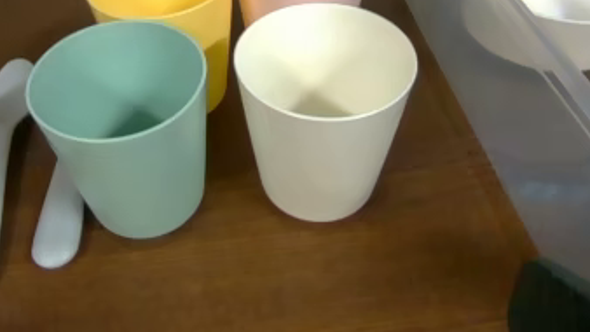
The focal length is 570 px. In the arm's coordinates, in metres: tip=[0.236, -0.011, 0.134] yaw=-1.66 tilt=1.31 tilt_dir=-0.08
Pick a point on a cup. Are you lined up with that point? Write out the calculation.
Cup: pixel (323, 60)
Going straight down, the gripper lands: below the image
Error right in the image ≈ 0.035 m
Error up in the image ≈ 0.169 m
Image right, in the arm's axes = (cos(yaw), sin(yaw)) = (cos(-1.66), sin(-1.66)) = (-0.089, -0.996)
Image up, in the arm's axes = (-sin(yaw), cos(yaw)) = (0.996, -0.089)
Move = error right × image right + error up × image up = 0.035 × (-0.089, -0.996) + 0.169 × (0.996, -0.089) = (0.165, -0.050) m
New position = tip + move = (0.236, -0.011) + (0.165, -0.050) = (0.401, -0.061) m
Distance to move = √(0.165² + (-0.050)²) = 0.172 m
Lined up (within 0.02 m)? 0.172 ≥ 0.02, so no
